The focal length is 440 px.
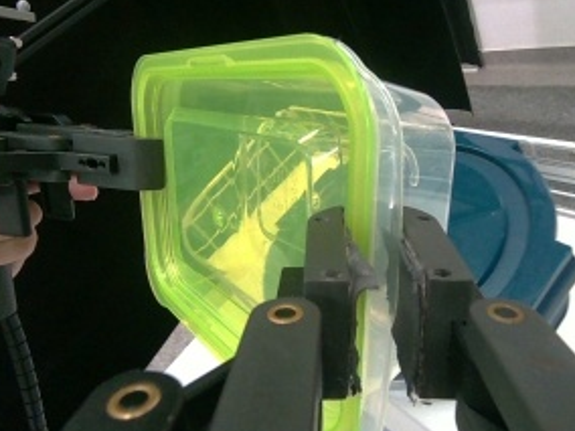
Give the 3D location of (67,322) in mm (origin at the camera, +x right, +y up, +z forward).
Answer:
(-568, -280, 1203)

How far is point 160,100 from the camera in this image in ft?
0.655

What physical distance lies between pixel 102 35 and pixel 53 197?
94.0cm

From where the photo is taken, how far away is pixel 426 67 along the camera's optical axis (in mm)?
1423

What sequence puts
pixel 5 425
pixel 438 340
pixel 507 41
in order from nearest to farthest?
pixel 438 340 → pixel 5 425 → pixel 507 41

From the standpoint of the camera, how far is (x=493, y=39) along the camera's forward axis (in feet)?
5.540

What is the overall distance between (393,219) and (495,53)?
6.312 ft

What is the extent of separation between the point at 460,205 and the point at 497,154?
0.116 feet

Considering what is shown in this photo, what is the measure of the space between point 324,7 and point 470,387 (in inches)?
58.77

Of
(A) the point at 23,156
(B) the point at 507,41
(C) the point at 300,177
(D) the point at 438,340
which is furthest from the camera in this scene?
(B) the point at 507,41

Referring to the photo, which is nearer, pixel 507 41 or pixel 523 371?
pixel 523 371

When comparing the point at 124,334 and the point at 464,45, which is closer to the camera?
the point at 124,334

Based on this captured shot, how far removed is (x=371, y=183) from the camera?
8.8 cm

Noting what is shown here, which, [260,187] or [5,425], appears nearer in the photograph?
[260,187]

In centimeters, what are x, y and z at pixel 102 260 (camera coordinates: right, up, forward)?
(-48.6, -11.8, 121.8)

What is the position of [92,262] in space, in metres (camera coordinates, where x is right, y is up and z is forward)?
(-0.506, -0.122, 1.204)

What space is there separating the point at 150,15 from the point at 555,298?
116.7cm

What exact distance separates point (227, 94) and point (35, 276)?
1.136 metres

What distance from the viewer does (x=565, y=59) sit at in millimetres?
1494

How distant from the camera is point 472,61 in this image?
1771 millimetres

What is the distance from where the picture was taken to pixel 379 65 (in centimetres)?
152.9

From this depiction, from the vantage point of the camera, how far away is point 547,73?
148.6cm

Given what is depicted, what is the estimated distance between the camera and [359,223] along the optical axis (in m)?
0.091
